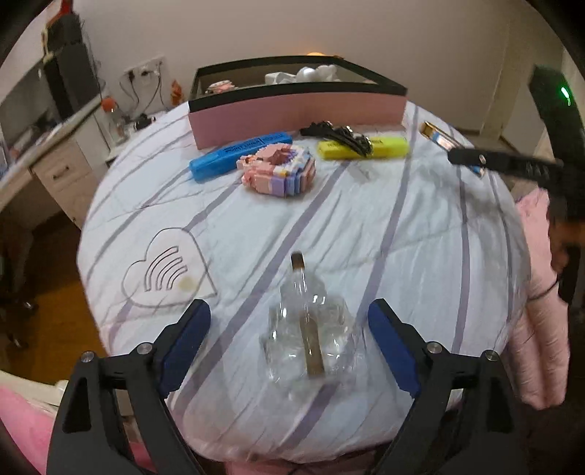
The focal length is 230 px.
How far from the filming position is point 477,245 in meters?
0.140

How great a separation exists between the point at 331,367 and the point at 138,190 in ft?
0.718

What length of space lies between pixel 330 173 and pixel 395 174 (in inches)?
2.61

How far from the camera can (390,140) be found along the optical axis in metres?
0.210

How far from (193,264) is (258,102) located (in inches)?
7.00

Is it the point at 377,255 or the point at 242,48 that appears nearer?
the point at 377,255

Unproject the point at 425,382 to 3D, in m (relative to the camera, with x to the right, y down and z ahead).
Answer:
(0.045, 0.046, 0.052)

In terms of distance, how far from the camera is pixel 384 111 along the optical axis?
249 millimetres

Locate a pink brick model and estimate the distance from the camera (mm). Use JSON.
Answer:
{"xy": [280, 170], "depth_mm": 160}

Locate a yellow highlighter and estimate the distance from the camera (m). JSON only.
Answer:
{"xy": [390, 147], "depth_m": 0.205}

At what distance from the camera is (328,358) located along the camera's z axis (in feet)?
0.336

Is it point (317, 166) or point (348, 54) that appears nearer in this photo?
point (317, 166)

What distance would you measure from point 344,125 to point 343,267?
207 mm

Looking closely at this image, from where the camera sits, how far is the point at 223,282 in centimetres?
13.0

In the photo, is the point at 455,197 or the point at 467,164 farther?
the point at 455,197

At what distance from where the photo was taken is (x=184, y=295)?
0.407ft

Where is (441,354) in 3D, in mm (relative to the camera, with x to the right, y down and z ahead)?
(58, 43, 62)

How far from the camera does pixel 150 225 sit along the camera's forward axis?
15.6 cm

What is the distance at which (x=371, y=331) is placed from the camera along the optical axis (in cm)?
10.8

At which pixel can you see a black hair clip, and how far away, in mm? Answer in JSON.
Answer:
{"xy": [336, 133], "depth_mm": 203}

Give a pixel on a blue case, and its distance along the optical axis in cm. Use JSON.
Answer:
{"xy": [238, 155], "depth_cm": 19.1}

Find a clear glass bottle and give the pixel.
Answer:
(309, 336)
